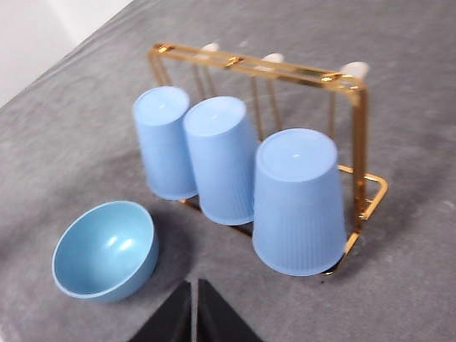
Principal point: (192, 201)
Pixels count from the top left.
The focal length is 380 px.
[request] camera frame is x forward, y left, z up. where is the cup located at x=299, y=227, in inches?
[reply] (11.2, -3.1, -0.8)
